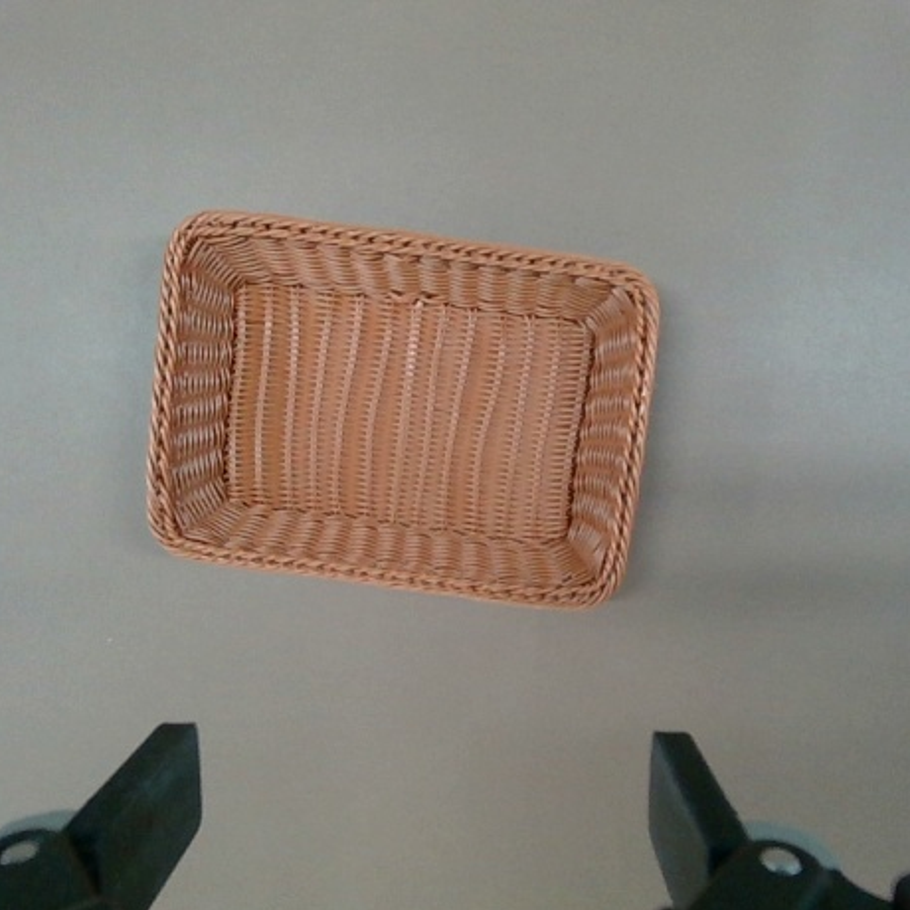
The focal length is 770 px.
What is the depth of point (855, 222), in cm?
58.2
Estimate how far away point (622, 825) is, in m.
0.634
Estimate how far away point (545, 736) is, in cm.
62.6
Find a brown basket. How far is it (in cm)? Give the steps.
Pixel: (392, 406)
Opposite edges: (156, 376), (644, 441)
Size in the image = sqrt((644 - 156)^2 + (441 - 376)^2) = 492 px
Actual size ≈ 34.3 cm
Distance = focal length * actual size / size in the image = 770 * 34.3 / 492 = 53.7 cm
